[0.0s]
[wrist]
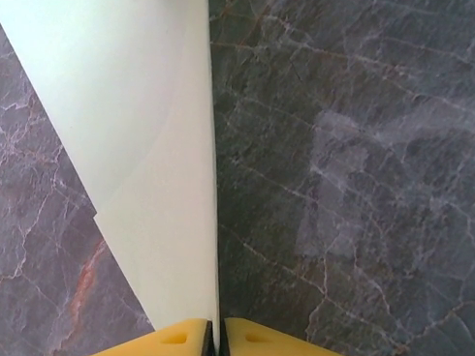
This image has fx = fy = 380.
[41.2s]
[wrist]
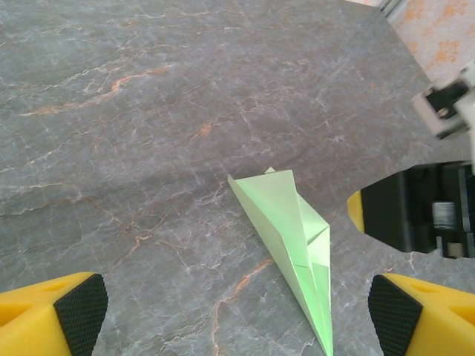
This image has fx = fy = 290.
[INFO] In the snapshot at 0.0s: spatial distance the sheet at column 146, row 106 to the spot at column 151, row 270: 5 cm
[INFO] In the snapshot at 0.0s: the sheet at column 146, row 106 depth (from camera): 11 cm
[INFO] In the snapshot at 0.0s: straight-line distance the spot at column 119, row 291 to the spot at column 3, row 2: 12 cm
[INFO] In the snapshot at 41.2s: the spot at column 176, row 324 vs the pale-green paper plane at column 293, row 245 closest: The spot at column 176, row 324
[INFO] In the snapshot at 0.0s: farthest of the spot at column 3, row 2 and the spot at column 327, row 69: The spot at column 3, row 2
